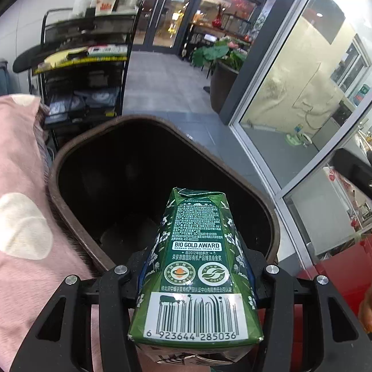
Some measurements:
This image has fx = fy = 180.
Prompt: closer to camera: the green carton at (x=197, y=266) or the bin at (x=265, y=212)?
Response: green carton

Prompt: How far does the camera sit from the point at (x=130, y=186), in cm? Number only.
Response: 37.2

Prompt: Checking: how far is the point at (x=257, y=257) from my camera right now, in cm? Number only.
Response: 8.5

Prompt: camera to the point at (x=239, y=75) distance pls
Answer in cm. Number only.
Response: 122.4

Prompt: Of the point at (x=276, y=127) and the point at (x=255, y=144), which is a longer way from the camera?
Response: point at (x=276, y=127)

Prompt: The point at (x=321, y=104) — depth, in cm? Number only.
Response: 144.3

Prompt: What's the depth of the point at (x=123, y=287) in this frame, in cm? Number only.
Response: 6.7

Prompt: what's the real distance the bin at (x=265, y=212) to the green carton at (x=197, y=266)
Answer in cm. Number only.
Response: 19.6

